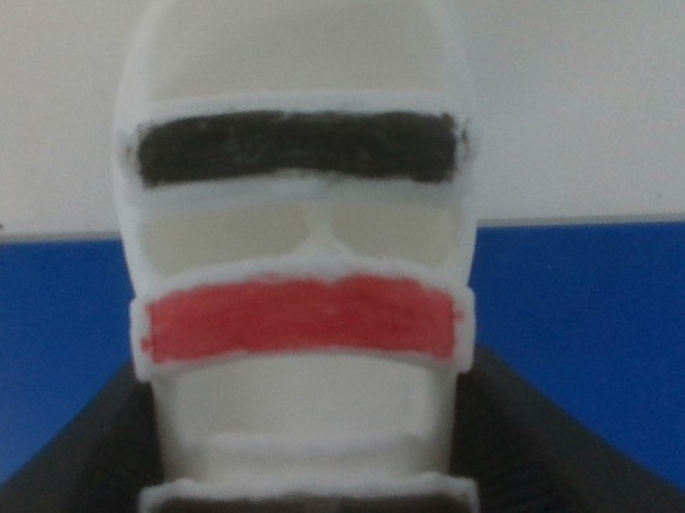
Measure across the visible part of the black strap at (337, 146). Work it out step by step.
True size ≈ 3.7 cm
Edges: (136, 151), (456, 144)
Size in the image = √((456 − 136)² + (151 − 144)²) = 320 px
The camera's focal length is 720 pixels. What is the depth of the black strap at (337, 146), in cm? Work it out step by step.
Distance from the camera = focal length × true size ÷ size in the image = 720 × 3.7 ÷ 320 = 8.3 cm
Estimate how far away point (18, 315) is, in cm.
16.7
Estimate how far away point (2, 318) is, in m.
0.167
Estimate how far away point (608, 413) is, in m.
0.166
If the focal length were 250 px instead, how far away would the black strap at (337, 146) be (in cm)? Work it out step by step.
Distance from the camera = focal length × true size ÷ size in the image = 250 × 3.7 ÷ 320 = 2.9 cm
